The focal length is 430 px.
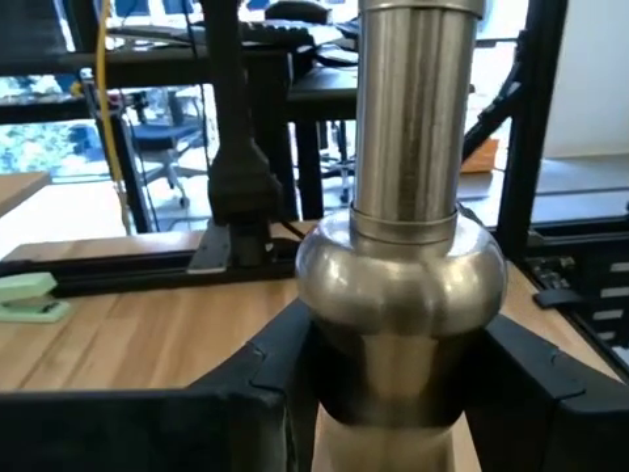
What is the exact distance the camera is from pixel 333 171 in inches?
124.38

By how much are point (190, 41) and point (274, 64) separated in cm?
15.7

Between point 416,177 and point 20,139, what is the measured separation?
357.6 centimetres

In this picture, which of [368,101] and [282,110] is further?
[282,110]

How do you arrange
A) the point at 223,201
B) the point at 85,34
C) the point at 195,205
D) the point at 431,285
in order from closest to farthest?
the point at 431,285 → the point at 223,201 → the point at 85,34 → the point at 195,205

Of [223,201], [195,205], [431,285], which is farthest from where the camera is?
[195,205]

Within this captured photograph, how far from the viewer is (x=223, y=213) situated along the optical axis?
1.860ft

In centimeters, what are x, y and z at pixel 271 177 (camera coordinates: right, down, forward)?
(-5.5, -7.6, 55.9)

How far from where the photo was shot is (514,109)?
53.6cm

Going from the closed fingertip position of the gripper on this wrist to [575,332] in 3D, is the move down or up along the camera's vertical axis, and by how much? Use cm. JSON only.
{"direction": "down", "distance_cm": 8.8}

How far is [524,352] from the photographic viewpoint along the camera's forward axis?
0.228 feet

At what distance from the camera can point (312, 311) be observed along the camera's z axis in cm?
8.0

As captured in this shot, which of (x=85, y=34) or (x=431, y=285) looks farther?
(x=85, y=34)

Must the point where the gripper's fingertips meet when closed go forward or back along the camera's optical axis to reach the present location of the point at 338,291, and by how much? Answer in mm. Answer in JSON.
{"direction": "back", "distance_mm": 35}

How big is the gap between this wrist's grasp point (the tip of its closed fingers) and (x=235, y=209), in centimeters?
47.3

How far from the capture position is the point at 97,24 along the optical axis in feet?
2.716

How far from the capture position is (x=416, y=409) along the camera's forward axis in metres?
0.079

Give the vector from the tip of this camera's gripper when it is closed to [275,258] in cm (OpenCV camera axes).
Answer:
(-7.2, 1.3, 51.2)

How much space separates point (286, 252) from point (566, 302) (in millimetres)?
378

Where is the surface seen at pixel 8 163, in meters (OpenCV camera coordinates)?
(-2.078, -0.495, 2.988)

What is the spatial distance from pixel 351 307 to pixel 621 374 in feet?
1.490

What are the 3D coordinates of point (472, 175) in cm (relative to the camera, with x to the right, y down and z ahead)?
(98.3, -37.9, 258.6)

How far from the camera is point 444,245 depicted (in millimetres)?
73

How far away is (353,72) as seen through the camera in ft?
3.242

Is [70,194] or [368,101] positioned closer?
[368,101]

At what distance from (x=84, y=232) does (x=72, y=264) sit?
1.858 meters

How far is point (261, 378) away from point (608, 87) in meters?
3.477
